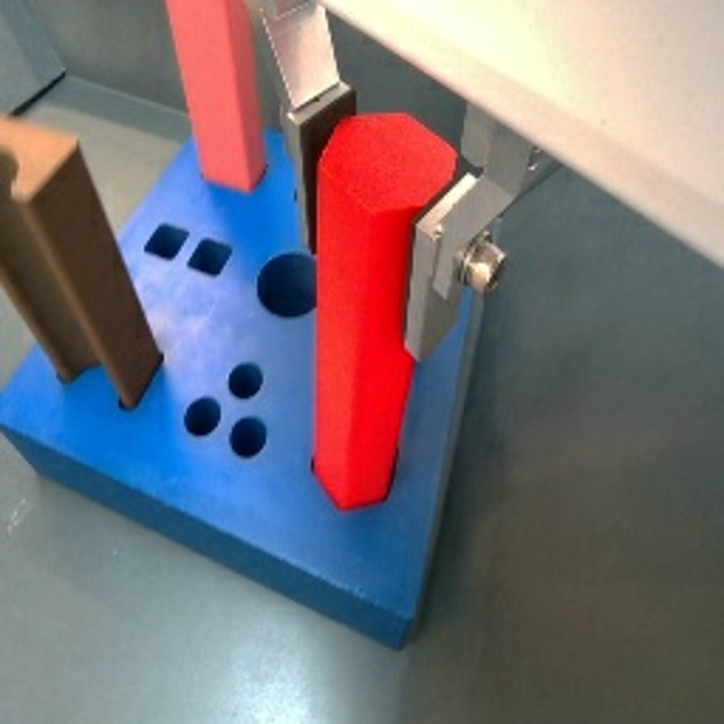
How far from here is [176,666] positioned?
22.2 centimetres

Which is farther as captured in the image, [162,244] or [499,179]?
[162,244]

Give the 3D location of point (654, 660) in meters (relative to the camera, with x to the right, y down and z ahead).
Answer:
(0.104, 0.077, 0.151)

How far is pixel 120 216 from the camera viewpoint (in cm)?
37.6

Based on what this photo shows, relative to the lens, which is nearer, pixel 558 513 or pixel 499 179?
pixel 499 179

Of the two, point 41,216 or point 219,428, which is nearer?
point 41,216

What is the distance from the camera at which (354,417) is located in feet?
0.547

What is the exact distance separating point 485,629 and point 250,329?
0.566 ft

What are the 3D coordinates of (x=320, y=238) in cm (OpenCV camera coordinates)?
(-1.0, -2.9, 13.7)

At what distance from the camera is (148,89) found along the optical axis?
447mm

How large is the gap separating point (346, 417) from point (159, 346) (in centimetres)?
13.9

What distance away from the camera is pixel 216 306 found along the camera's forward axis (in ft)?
0.878

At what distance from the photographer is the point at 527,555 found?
20.8 centimetres

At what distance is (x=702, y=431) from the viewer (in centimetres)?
17.7

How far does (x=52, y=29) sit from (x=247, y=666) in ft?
1.673

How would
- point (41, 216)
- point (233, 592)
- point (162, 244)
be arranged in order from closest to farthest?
point (41, 216) < point (233, 592) < point (162, 244)

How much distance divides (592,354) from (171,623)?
0.823ft

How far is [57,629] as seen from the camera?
22.8 centimetres

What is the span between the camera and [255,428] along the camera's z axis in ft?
0.788

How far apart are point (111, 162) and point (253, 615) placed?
34.5cm

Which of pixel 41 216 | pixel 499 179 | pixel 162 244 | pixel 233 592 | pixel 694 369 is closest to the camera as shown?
pixel 499 179

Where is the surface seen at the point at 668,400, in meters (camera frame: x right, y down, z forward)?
(0.140, 0.013, 0.194)

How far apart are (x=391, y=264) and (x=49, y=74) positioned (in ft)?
1.665
